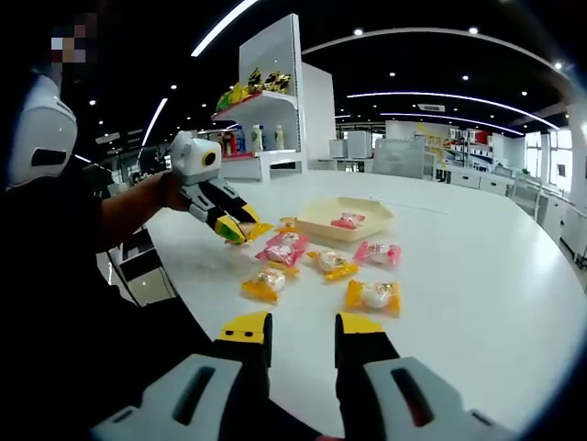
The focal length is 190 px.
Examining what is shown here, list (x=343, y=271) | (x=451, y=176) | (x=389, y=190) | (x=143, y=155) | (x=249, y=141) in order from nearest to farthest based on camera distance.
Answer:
(x=343, y=271)
(x=389, y=190)
(x=249, y=141)
(x=451, y=176)
(x=143, y=155)

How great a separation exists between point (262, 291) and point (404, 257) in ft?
0.730

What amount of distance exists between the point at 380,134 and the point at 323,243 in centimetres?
643.9

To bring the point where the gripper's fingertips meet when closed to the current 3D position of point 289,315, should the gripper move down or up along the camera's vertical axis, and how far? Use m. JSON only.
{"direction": "down", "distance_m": 0.048}

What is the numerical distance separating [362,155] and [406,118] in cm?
487.7

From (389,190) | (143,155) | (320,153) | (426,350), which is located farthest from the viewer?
(143,155)

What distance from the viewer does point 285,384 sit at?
11.7 centimetres

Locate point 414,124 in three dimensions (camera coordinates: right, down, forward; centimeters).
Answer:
(386.1, -331.9, 519.2)

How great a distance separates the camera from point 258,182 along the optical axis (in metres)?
1.043

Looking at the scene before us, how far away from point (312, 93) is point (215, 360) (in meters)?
3.530

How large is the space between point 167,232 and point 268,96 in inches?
36.39

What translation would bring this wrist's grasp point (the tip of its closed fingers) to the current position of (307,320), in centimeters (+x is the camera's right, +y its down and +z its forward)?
(-0.4, 5.0, 6.0)

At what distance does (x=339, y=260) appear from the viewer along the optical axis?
261 millimetres

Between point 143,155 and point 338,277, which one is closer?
point 338,277

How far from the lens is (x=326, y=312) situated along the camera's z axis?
0.195 m

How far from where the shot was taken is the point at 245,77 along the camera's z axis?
1.323 meters

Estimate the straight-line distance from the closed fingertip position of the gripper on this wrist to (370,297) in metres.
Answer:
0.089

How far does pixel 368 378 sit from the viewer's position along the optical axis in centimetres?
4.7

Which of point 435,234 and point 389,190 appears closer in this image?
point 435,234

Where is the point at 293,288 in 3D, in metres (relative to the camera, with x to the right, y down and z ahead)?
(-0.011, 0.086, 0.238)

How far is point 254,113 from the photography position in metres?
1.268

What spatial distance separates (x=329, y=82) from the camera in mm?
3119

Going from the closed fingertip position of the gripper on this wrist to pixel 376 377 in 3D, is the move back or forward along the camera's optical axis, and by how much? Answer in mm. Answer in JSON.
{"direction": "back", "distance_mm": 81}

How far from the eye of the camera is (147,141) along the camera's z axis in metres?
4.897

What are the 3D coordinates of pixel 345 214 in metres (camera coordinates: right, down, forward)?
(0.093, -0.015, 0.402)

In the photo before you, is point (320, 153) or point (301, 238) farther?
point (320, 153)

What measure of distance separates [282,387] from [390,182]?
956 millimetres
